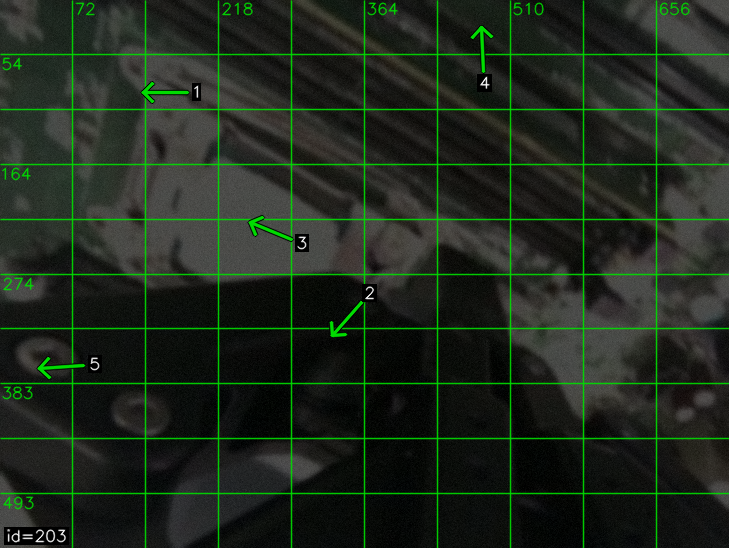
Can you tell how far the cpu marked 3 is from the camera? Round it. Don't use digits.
nineteen centimetres
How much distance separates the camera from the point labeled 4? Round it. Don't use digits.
fifteen centimetres
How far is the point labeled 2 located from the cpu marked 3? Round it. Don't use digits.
ten centimetres
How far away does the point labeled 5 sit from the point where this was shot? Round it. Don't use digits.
seven centimetres
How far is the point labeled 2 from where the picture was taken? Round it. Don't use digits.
ten centimetres
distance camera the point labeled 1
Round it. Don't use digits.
eighteen centimetres
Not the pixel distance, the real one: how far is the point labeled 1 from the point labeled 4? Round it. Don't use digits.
nine centimetres
